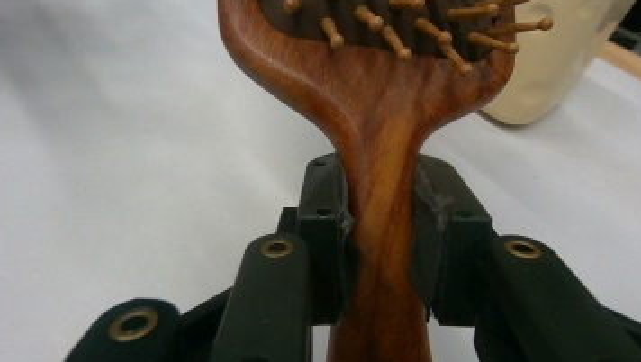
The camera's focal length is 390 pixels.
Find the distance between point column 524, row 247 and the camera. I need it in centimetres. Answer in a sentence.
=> Point column 524, row 247 sits 7.1 cm from the camera.
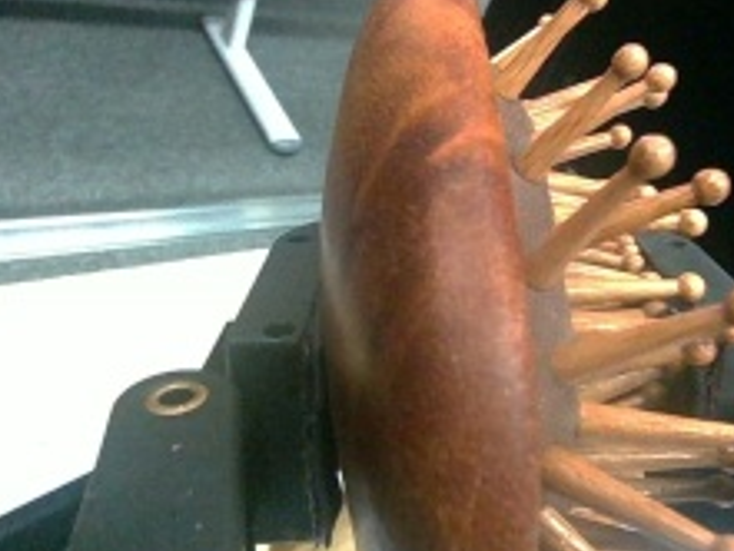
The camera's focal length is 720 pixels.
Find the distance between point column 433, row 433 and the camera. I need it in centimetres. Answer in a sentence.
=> Point column 433, row 433 sits 6.1 cm from the camera.
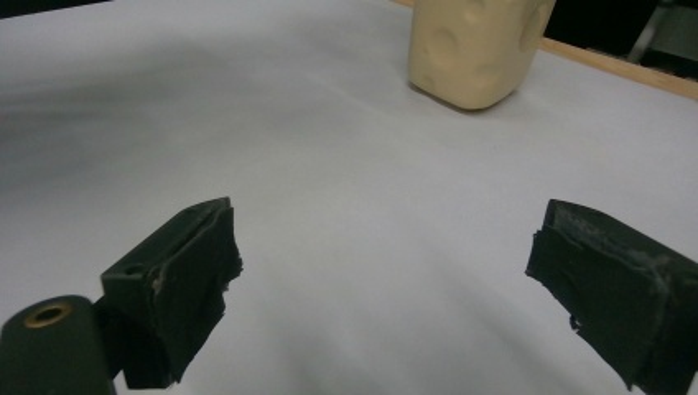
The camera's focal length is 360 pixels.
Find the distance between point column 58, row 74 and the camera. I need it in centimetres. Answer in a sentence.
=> Point column 58, row 74 sits 32.3 cm from the camera.
